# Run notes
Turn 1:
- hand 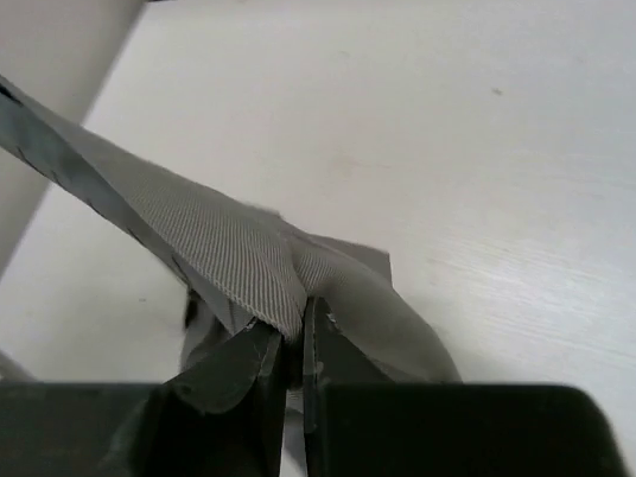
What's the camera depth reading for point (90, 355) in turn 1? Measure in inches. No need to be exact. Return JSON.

{"answer_in": 24}

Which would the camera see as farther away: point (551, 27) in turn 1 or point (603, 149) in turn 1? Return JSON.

{"answer": "point (551, 27) in turn 1"}

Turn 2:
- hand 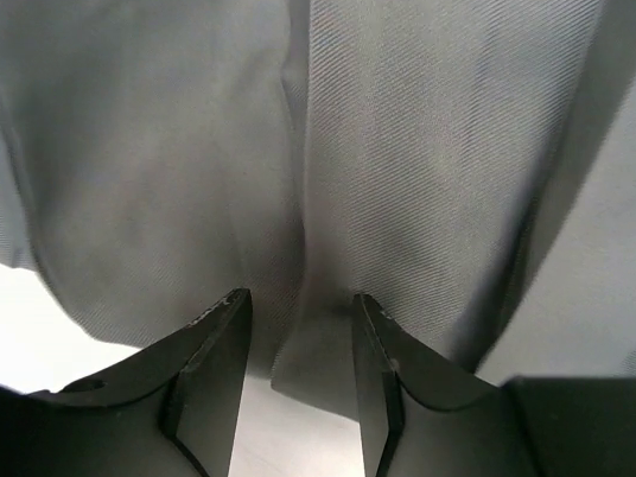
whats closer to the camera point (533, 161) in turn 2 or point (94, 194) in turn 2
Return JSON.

{"answer": "point (533, 161) in turn 2"}

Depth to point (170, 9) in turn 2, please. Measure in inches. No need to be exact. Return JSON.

{"answer_in": 6}

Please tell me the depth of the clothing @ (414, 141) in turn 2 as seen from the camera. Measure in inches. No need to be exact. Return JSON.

{"answer_in": 5}

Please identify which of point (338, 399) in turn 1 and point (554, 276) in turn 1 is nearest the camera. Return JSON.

{"answer": "point (338, 399) in turn 1"}

